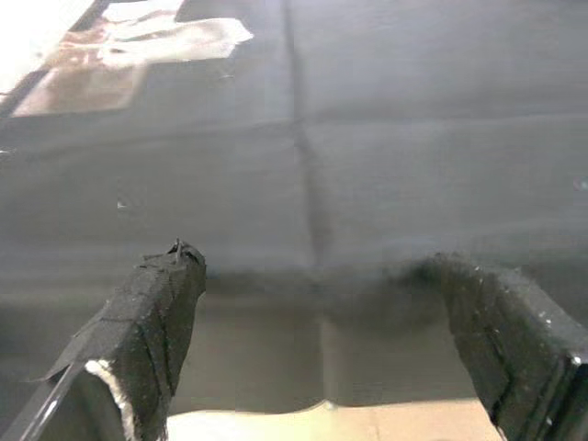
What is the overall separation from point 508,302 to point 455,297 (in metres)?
0.020

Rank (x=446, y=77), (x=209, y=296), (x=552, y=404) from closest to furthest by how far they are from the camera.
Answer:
(x=552, y=404) < (x=209, y=296) < (x=446, y=77)

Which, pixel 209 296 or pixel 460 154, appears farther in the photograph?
pixel 460 154

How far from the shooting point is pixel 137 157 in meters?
0.147

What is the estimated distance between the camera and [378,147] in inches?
5.64

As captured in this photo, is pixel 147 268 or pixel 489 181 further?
pixel 489 181

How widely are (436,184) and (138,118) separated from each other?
0.420 ft

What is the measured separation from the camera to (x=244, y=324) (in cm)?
11.2

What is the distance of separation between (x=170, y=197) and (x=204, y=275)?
0.043 metres

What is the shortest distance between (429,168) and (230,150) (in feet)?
0.244

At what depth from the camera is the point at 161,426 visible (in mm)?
74

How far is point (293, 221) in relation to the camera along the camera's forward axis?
0.121m

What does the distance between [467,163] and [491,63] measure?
73mm

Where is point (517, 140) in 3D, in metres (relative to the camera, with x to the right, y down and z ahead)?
(0.081, -0.030, 0.140)

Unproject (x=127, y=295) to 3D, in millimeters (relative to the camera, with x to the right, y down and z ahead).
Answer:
(-33, 14, 71)

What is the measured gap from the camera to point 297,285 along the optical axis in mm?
110

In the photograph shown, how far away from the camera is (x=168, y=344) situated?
0.075 m

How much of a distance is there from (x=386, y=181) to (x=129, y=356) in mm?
97

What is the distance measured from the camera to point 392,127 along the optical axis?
0.493 feet

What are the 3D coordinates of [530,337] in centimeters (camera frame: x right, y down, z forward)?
(4.1, 2.1, 6.7)

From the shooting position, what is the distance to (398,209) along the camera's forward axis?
0.402 ft

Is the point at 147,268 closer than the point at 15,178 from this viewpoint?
Yes

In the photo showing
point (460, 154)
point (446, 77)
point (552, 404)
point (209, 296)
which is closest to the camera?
point (552, 404)
